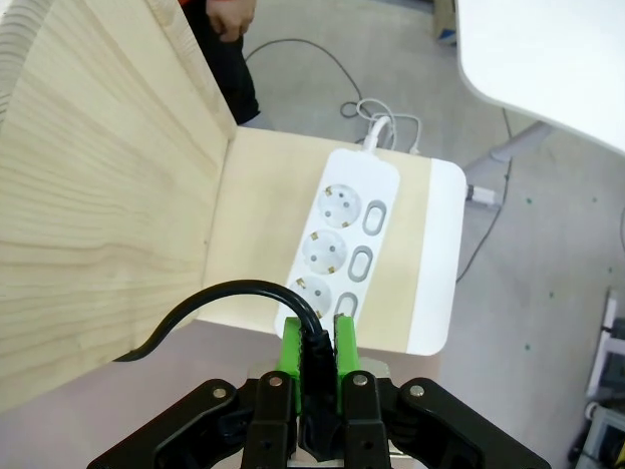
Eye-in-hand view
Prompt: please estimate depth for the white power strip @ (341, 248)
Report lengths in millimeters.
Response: Its depth is about 310 mm.

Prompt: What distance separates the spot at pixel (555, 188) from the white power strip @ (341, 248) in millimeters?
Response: About 1477 mm.

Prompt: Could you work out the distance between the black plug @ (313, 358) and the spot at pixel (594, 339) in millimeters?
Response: roughly 1794 mm

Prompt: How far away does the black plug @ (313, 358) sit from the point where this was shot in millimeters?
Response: 131 mm from the camera.

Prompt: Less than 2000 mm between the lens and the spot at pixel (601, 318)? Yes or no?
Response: yes

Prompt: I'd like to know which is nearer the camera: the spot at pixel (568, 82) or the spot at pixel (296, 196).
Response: The spot at pixel (296, 196) is nearer the lens.

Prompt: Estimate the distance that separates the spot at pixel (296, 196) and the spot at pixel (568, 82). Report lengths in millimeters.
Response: Straight line: 482 mm.

